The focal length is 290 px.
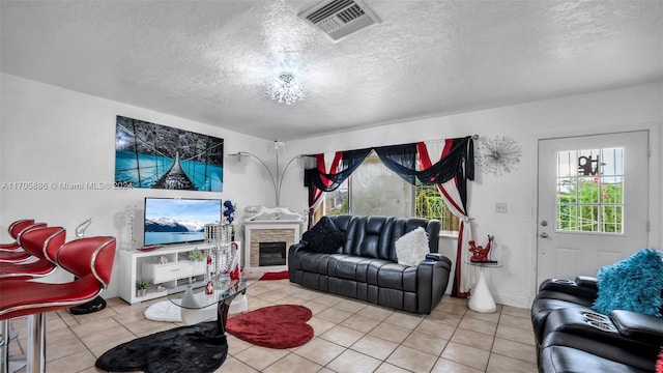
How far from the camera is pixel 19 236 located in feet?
6.41

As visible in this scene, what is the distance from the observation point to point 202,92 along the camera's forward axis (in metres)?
3.34

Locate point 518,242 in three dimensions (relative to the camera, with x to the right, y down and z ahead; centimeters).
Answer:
(231, 70, 358)

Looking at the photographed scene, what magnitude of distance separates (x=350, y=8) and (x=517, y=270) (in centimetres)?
352

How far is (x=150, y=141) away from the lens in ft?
13.1

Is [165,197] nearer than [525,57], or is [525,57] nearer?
[525,57]

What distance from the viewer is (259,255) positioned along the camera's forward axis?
4.89 meters

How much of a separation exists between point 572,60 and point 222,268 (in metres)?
3.84

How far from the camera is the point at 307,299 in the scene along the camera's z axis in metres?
3.64

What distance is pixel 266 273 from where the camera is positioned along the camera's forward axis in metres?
4.76

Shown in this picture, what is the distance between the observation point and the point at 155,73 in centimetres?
284

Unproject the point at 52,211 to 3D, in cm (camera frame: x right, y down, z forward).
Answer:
(-306, 28, 317)

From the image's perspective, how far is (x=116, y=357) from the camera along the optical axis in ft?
7.20

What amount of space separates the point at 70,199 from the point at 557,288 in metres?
4.92

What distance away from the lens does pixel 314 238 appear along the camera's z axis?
13.9 feet

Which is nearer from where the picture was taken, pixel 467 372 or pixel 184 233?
pixel 467 372

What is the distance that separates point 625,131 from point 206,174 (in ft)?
17.7

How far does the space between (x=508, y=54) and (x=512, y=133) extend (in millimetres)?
1532

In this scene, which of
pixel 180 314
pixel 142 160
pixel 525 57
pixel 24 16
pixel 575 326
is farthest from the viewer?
pixel 142 160

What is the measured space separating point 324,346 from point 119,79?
10.9 ft

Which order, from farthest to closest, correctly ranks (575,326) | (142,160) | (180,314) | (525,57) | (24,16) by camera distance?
(142,160) → (180,314) → (525,57) → (24,16) → (575,326)

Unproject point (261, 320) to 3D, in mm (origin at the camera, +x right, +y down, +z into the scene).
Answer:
(-711, 1364, 2945)

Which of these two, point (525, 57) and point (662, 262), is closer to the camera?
point (662, 262)
